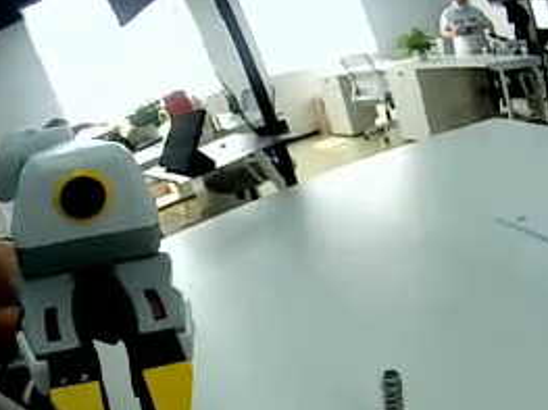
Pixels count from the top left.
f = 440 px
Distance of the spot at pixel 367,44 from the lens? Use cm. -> 489cm
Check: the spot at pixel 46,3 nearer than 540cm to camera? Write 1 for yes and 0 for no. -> 1
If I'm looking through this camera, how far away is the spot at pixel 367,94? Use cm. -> 444cm
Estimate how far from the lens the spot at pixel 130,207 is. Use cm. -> 21cm
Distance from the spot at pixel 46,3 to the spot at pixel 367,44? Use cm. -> 343cm
